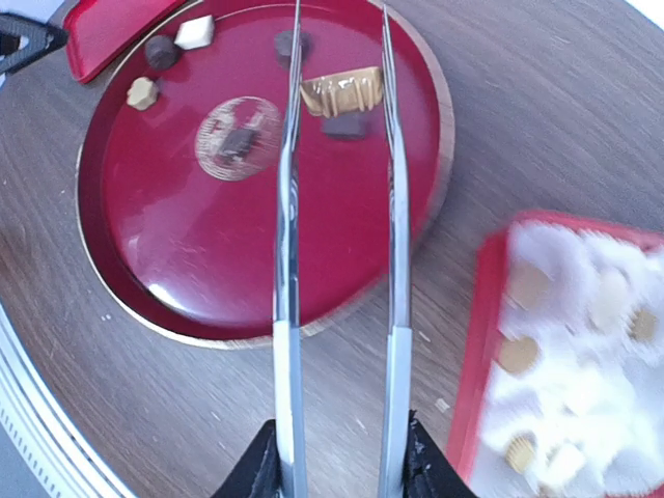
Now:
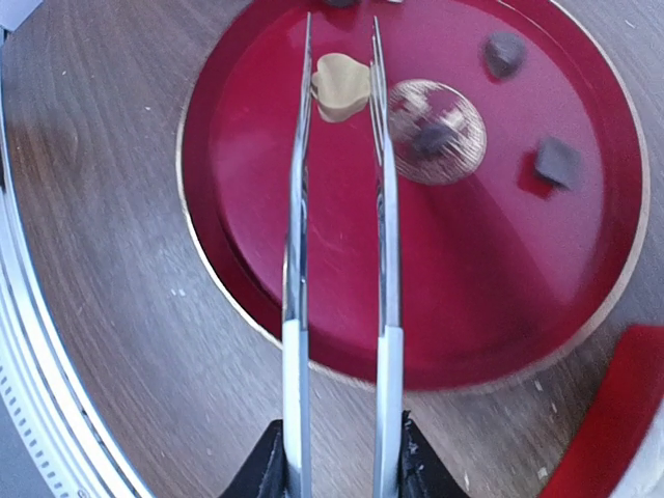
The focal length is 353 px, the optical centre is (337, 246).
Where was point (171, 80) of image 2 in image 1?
[72, 166]
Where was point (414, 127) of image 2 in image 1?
[227, 139]
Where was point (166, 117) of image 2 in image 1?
[74, 195]
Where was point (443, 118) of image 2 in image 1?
[248, 123]
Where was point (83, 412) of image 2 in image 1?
[72, 437]
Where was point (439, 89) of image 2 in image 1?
[242, 102]
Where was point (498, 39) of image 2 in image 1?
[276, 41]
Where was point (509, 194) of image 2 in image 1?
[314, 160]
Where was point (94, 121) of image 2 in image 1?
[32, 213]
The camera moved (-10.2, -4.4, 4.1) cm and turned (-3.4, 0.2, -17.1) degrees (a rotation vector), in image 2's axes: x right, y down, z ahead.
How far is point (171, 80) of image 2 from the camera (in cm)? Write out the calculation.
Same point in image 1: (72, 166)
Lens distortion: too large to triangulate
Estimated depth ~ 22.7 cm
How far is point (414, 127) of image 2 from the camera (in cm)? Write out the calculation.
Same point in image 1: (227, 139)
Lens distortion: too large to triangulate
Estimated depth ~ 20.5 cm
